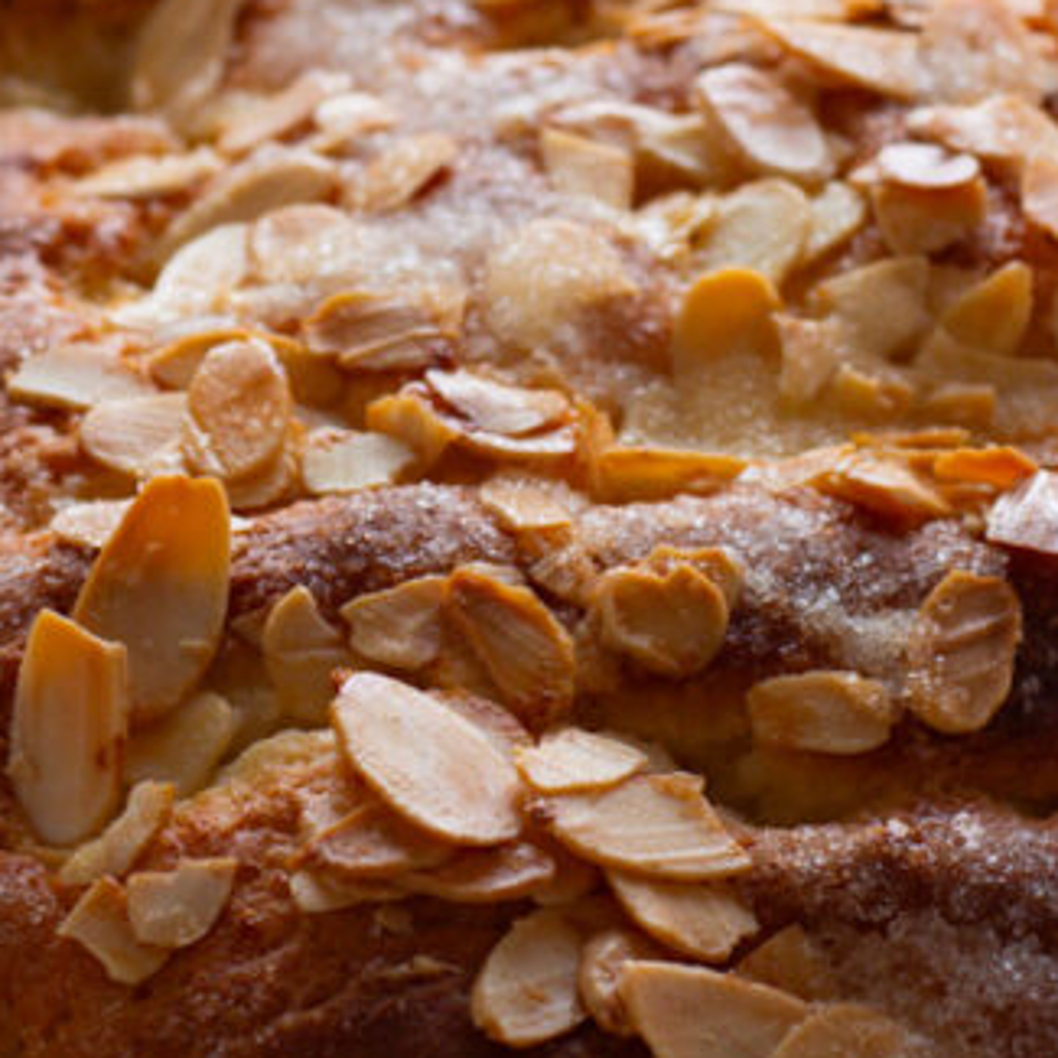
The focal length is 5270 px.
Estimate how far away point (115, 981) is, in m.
0.412
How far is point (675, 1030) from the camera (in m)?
0.401
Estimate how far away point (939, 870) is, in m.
0.408
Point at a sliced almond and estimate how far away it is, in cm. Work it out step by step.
Location: (164, 590)
Opposite edges: (141, 717), (180, 480)
Size in the image = sqrt((180 - 141)^2 + (717 - 480)^2) = 240 px
Physical size: about 2.0 cm
Depth = focal length * physical size / size in the image = 5270 * 2.0 / 240 = 43.9 cm
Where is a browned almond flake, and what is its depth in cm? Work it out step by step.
Location: (69, 730)
Opposite edges: (63, 844), (73, 620)
Size in the image = sqrt((73 - 63)^2 + (844 - 620)^2) = 224 px
Physical size: about 1.8 cm
Depth = focal length * physical size / size in the image = 5270 * 1.8 / 224 = 42.3 cm
